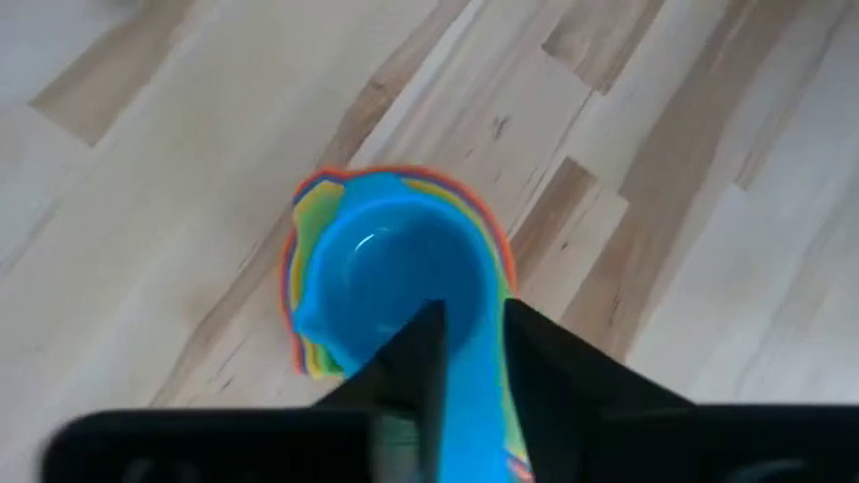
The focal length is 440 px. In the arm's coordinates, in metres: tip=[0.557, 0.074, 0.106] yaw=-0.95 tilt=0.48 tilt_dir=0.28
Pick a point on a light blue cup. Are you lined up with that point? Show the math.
Light blue cup: at (400, 255)
Spot straight below the gripper: (423, 301)
Error right in the picture ≈ -0.016 m
Error up in the picture ≈ 0.019 m
Picture right, in the arm's axes = (cos(yaw), sin(yaw)) = (cos(-0.95), sin(-0.95)) = (0.582, -0.813)
Picture up, in the arm's axes = (-sin(yaw), cos(yaw)) = (0.813, 0.582)
Move = error right · picture right + error up · picture up = -0.016 · (0.582, -0.813) + 0.019 · (0.813, 0.582) = (0.006, 0.024) m
Target = tip + move = (0.557, 0.074) + (0.006, 0.024) = (0.563, 0.098) m
Distance to move = √(0.006² + 0.024²) = 0.025 m
Lined up (within 0.02 m)? 0.025 ≥ 0.02, so no
